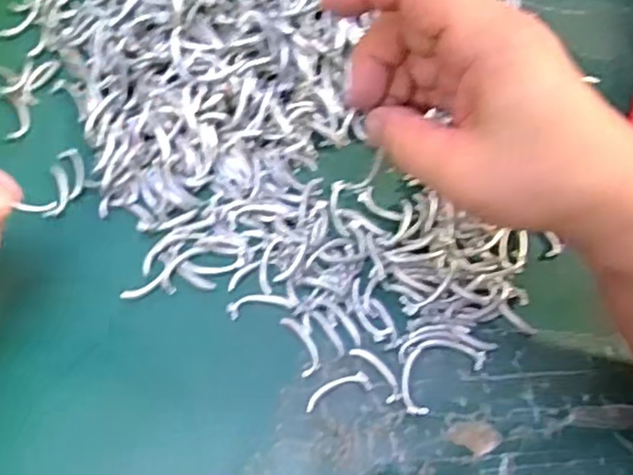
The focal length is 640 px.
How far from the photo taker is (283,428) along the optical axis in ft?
0.89

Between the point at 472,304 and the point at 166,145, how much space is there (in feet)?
0.55

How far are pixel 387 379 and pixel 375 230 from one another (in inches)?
2.93

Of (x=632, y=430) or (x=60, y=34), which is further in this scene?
(x=60, y=34)

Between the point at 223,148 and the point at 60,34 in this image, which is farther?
the point at 60,34

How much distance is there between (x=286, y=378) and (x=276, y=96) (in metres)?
0.14

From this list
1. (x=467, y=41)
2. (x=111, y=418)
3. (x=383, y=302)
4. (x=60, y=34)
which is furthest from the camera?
(x=60, y=34)

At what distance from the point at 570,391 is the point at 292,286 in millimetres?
131

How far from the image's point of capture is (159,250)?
30.3 cm

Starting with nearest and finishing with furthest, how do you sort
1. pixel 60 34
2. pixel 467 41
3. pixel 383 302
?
pixel 467 41, pixel 383 302, pixel 60 34

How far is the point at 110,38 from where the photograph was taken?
343 millimetres

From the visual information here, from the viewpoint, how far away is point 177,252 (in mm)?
304

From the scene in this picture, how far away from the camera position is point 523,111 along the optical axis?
226 mm

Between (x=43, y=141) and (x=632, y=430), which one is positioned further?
(x=43, y=141)

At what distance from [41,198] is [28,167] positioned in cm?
2.2

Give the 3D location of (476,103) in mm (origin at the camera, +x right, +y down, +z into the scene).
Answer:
(54, -46, 236)

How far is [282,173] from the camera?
33.1 cm

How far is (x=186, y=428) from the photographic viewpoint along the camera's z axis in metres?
0.27

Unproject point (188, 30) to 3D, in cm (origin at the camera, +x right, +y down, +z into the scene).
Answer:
(-6.6, -10.4, 33.2)

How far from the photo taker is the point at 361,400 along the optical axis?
0.28 meters

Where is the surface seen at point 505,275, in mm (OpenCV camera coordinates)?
(87, 19, 312)

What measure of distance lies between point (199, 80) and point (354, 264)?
0.12m

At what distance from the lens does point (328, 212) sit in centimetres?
32.1
